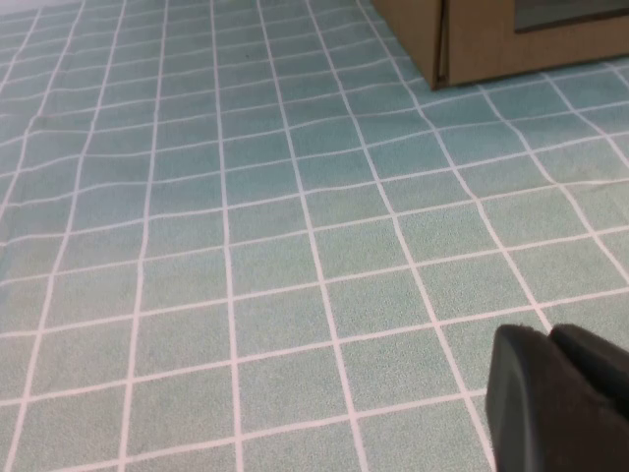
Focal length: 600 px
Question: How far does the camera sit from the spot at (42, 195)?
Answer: The distance from the camera to the spot at (42, 195) is 36.2 centimeters.

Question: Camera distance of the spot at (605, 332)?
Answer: Measured from the camera, the spot at (605, 332) is 24.1 centimeters away.

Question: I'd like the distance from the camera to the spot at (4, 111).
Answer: The spot at (4, 111) has a depth from the camera of 45.0 centimeters.

